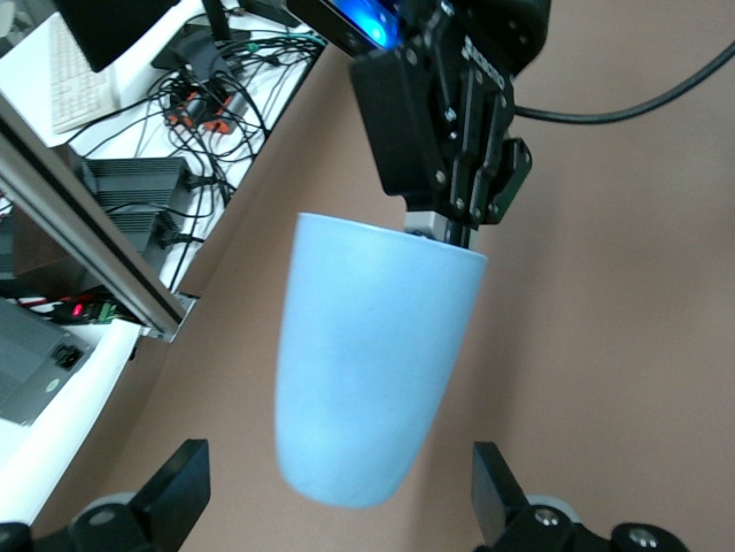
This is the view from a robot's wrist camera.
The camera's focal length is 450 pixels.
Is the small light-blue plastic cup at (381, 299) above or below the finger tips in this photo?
Above.
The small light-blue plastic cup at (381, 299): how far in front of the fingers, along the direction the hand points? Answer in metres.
~0.033m.
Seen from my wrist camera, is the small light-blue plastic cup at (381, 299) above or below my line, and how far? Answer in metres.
Up 0.052m.
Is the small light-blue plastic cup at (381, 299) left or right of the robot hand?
Right.
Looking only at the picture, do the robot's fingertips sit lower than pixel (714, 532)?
No.
